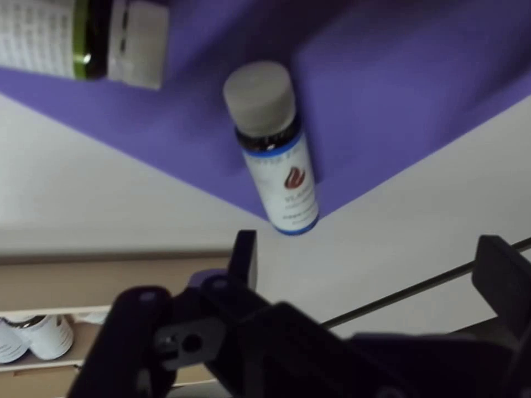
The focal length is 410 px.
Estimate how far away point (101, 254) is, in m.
0.223
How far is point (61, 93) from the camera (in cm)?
13.9
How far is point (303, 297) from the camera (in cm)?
31.6
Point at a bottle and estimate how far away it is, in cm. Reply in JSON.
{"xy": [259, 95], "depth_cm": 13.3}
